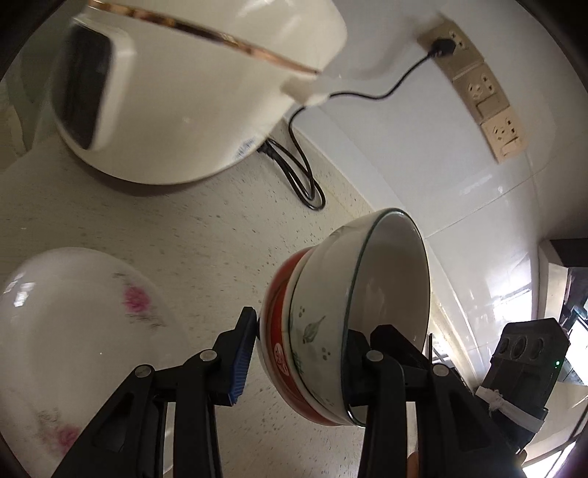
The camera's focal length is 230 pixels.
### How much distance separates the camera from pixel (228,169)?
Approximately 26.3 cm.

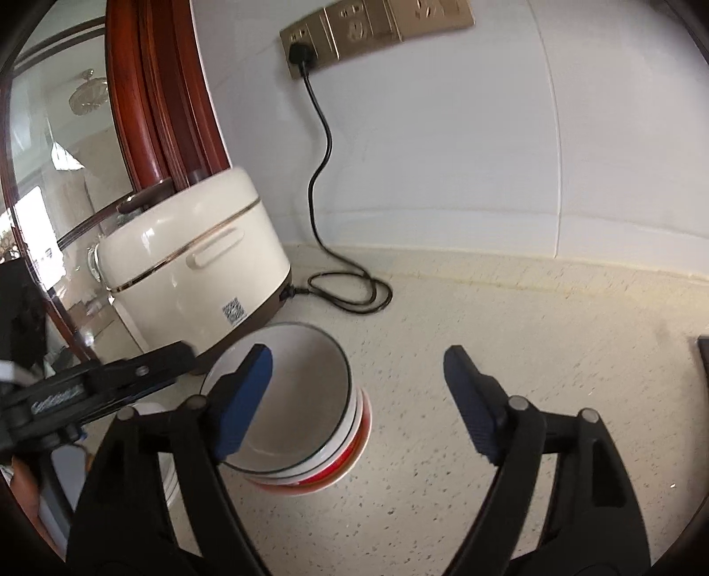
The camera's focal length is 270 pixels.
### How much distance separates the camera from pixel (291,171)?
Approximately 41.2 cm.

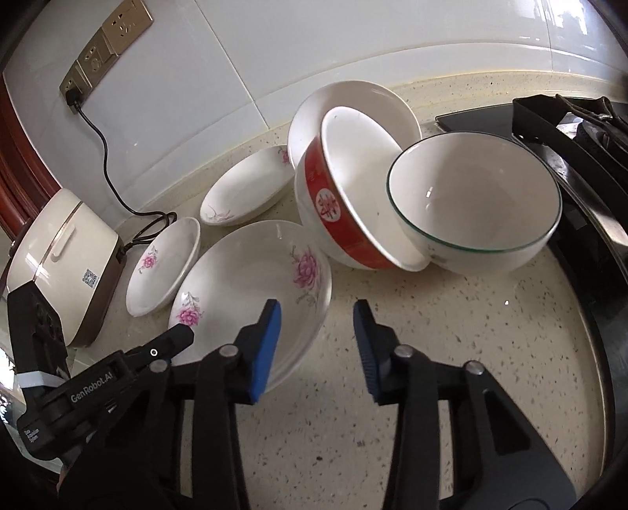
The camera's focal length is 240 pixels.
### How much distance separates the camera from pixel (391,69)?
Approximately 27.4 cm.

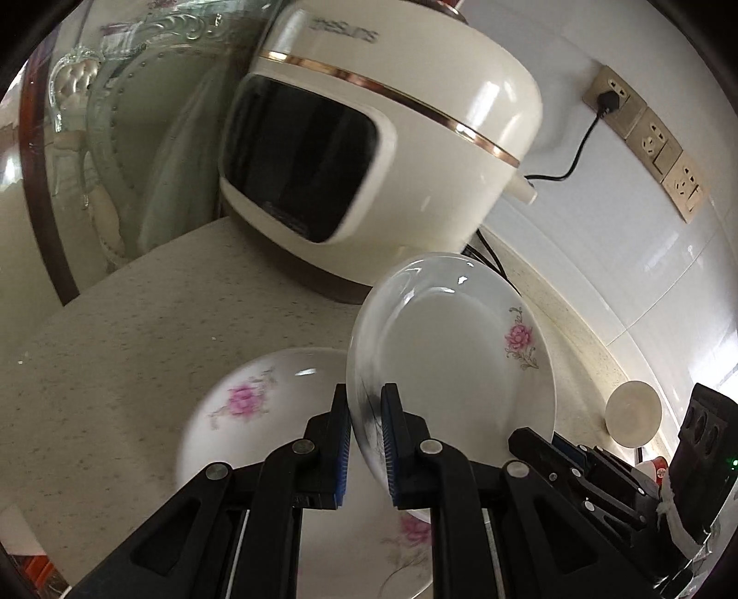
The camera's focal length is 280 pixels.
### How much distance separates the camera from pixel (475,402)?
Approximately 15.5 cm.

